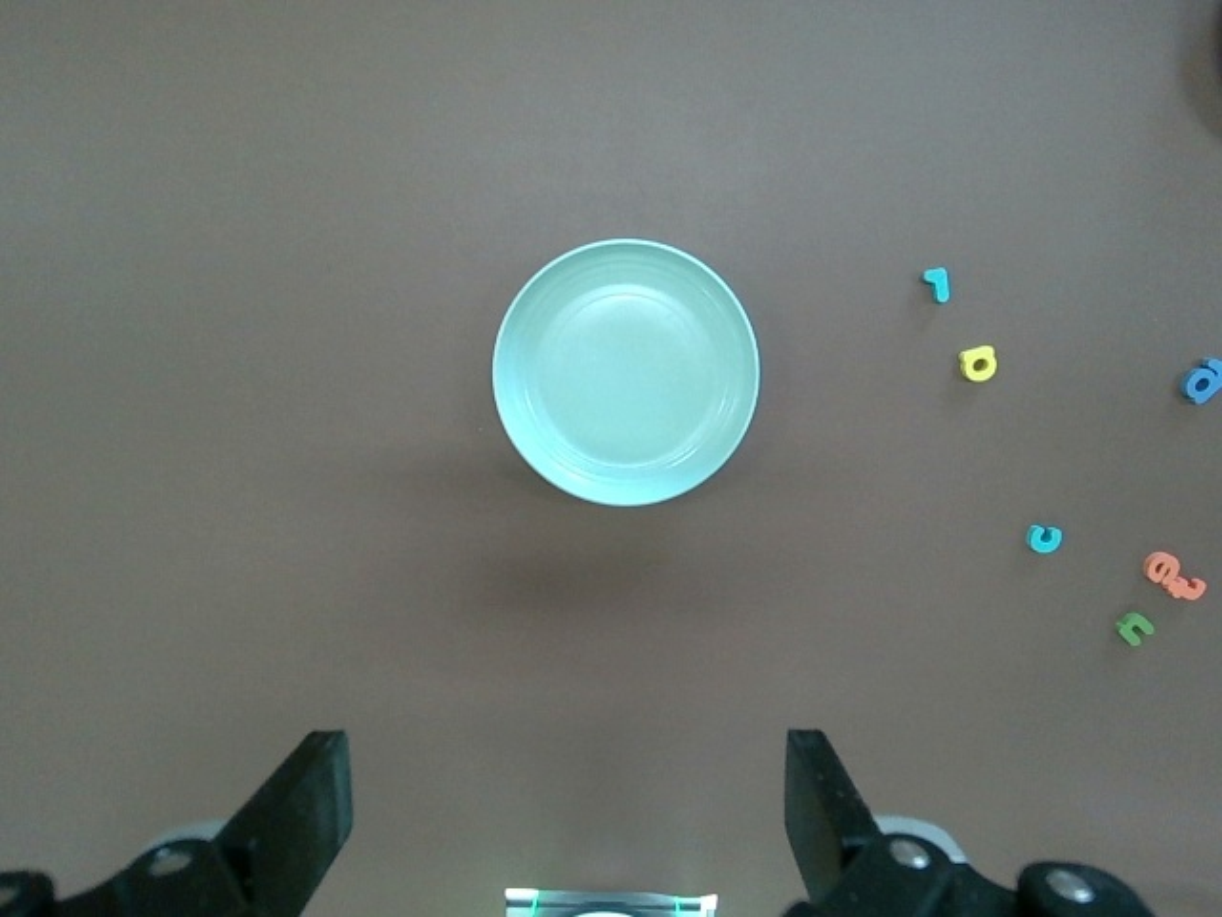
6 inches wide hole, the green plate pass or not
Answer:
No
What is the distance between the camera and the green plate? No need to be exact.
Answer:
22 inches
